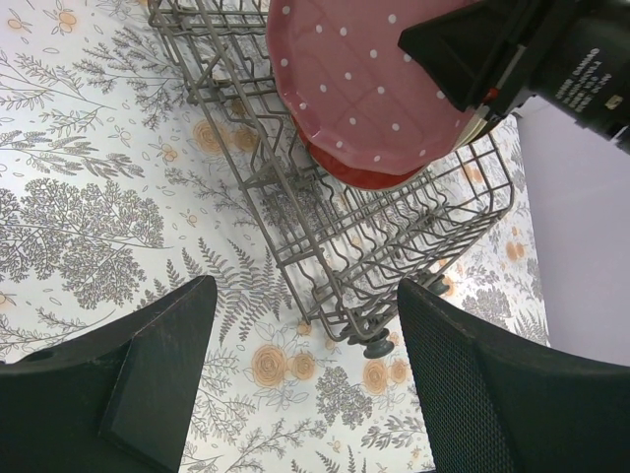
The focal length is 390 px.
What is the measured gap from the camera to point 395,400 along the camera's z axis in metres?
0.464

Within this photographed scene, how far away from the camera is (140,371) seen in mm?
85

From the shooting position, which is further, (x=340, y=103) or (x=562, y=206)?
(x=562, y=206)

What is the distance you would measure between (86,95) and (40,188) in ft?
0.311

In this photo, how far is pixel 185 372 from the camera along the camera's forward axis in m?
0.116

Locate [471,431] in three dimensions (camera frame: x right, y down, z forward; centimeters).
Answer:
(3.5, 4.1, 8.2)

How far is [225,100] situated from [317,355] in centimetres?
28.9

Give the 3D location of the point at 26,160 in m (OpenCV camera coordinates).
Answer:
(-0.216, -0.061, 0.293)

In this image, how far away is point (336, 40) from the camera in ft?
1.058

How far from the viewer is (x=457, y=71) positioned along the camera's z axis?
0.254 metres

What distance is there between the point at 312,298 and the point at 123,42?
31.6 centimetres

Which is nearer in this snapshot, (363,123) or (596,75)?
(596,75)

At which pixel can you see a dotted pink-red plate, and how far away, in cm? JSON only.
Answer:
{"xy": [369, 83], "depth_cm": 32.4}

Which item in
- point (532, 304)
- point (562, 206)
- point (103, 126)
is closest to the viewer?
point (103, 126)

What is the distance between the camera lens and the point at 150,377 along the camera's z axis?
9.1 centimetres

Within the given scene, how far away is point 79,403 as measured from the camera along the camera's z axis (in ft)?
0.208

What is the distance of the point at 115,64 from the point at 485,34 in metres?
0.313

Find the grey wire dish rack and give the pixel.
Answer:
(325, 227)

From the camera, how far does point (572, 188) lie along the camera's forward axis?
0.818 meters
